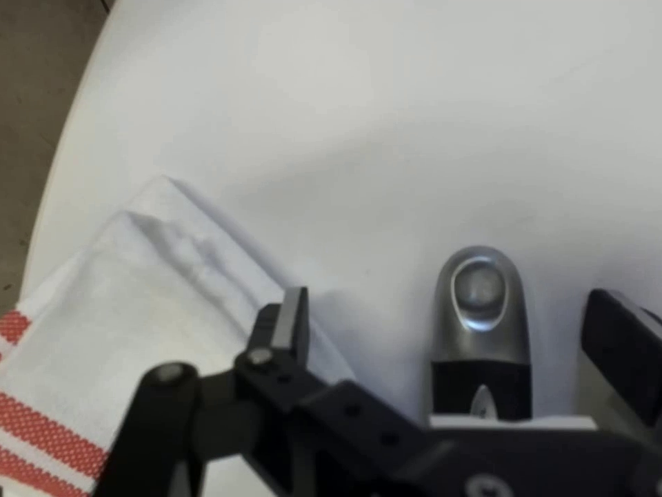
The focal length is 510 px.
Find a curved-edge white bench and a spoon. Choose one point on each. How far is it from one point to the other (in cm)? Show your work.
Curved-edge white bench: at (459, 139), depth ≈ 16.8 cm
Spoon: at (482, 331), depth ≈ 15.3 cm
Difference in the image plane ≈ 6.2 cm
Depth difference = 16.8 - 15.3 = 1.5 cm
Straight-line distance = √(difference in the image plane² + depth difference²) = √(6.2² + 1.5²) = 6.4 cm
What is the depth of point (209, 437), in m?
0.11
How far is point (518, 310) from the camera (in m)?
0.16
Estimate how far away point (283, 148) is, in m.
0.18
